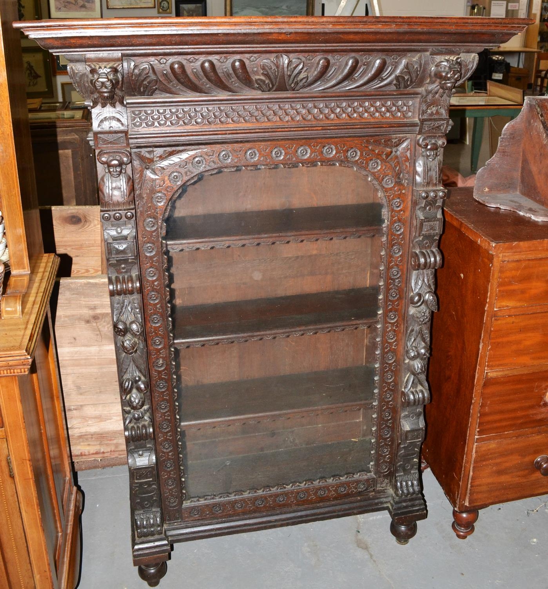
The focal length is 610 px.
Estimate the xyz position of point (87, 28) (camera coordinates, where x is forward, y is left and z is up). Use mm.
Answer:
(1217, 371, 528)

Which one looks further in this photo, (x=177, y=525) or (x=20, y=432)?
(x=177, y=525)

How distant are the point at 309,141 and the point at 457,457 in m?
1.10

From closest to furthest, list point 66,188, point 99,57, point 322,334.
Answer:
1. point 99,57
2. point 322,334
3. point 66,188

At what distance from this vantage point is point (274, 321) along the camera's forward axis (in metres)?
1.70

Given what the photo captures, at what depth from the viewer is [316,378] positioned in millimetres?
1907

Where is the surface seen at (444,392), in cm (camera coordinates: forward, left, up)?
(198, -55, -32)

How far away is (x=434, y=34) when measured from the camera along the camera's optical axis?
1367 millimetres

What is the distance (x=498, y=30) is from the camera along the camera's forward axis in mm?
1394

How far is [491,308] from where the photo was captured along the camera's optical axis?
65.6 inches

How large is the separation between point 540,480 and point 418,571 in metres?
0.49

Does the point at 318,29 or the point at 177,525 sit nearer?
the point at 318,29

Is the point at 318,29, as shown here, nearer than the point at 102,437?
Yes

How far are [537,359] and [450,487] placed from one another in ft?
1.73

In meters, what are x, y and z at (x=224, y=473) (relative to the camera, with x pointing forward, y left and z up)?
(1.88, 0.15, -0.55)

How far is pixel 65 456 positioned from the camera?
6.43ft

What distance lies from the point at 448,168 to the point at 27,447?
2110 mm

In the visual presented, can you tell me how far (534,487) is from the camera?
1.97 meters

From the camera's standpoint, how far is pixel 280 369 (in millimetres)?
1920

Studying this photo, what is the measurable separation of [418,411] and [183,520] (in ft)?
2.55

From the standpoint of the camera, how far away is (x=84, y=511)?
210 cm

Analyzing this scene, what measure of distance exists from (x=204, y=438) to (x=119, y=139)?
0.95 m

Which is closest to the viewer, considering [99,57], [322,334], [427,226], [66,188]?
[99,57]
